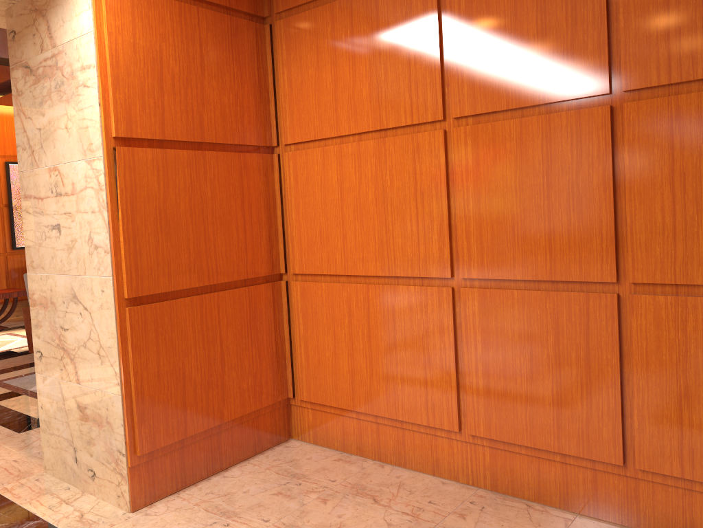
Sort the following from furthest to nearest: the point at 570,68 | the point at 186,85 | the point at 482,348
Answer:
the point at 186,85 → the point at 482,348 → the point at 570,68

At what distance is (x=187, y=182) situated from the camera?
3314 millimetres

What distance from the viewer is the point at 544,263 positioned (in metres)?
2.79

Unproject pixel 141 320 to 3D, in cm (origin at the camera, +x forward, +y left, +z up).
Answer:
(308, 107, -41)

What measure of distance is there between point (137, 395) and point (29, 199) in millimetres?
1361

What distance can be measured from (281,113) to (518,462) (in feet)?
7.80

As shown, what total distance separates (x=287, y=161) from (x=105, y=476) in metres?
2.02

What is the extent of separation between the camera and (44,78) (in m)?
3.29

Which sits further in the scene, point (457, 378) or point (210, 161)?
point (210, 161)

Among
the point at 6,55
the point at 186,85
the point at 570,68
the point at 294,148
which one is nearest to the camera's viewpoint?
the point at 570,68

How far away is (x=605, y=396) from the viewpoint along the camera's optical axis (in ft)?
8.73

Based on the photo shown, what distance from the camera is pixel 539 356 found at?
2.84 meters

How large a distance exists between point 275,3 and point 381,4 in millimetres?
807

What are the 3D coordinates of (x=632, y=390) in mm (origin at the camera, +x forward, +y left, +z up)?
(2609, -1205, -645)

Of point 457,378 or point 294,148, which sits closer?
point 457,378

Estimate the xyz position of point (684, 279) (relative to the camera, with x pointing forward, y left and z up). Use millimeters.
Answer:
(2436, -1332, -159)

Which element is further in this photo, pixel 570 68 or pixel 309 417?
pixel 309 417

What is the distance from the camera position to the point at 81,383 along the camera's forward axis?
3289 mm

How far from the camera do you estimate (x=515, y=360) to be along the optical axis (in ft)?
9.56

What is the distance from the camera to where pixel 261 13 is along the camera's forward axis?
3.77 metres

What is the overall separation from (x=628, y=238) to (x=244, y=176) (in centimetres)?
214

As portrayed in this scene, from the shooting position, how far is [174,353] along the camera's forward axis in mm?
3237

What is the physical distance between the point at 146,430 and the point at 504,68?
2508 mm
